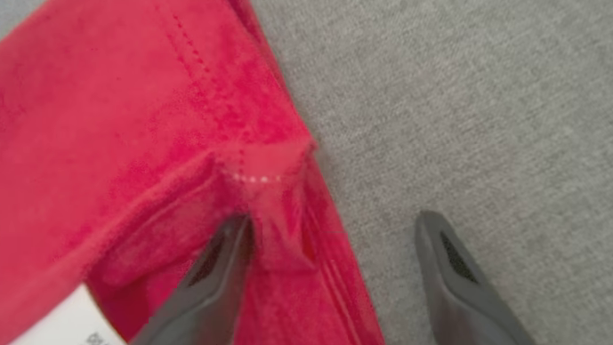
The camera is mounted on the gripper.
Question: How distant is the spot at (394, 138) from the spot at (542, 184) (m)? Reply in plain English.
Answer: Straight-line distance, the spot at (542, 184) to the spot at (394, 138): 0.036 m.

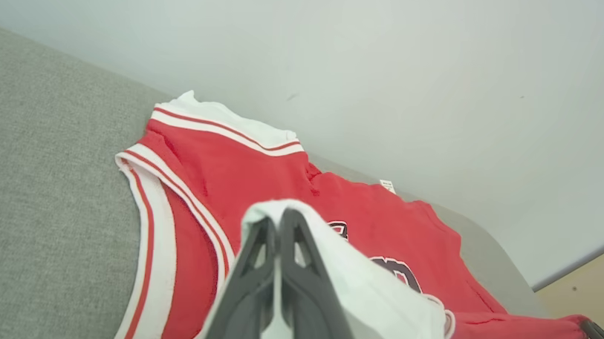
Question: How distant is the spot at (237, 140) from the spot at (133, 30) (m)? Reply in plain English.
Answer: Straight-line distance, the spot at (133, 30) to the spot at (237, 140): 0.253 m.

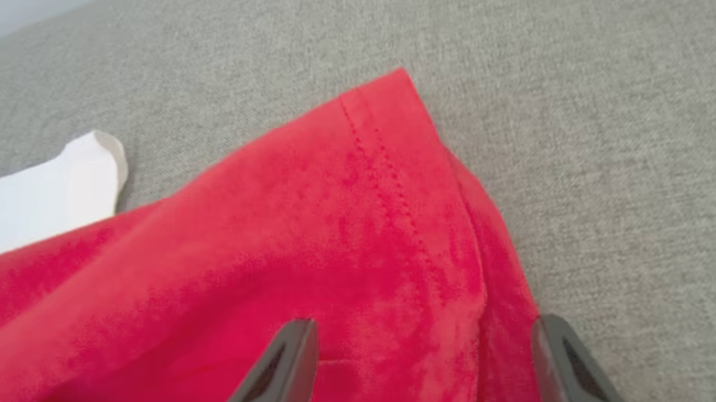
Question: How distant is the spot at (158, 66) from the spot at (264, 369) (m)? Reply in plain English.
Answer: Straight-line distance, the spot at (264, 369) to the spot at (158, 66): 0.171 m.

